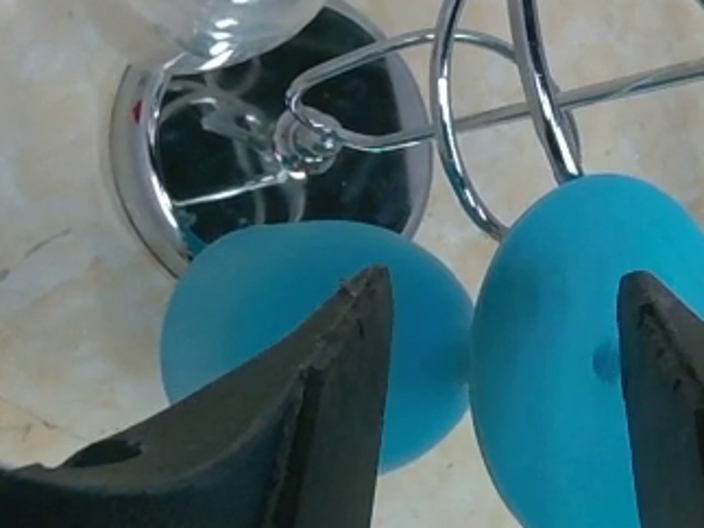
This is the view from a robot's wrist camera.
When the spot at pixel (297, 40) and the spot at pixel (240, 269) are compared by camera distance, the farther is the spot at pixel (297, 40).
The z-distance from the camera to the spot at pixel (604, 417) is 15.2 centimetres.
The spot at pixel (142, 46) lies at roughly 27.6 centimetres from the camera.
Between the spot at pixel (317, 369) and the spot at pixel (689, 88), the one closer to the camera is the spot at pixel (317, 369).
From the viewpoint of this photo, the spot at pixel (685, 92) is 54.1 centimetres away.
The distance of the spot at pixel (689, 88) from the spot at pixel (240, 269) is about 40.9 centimetres.
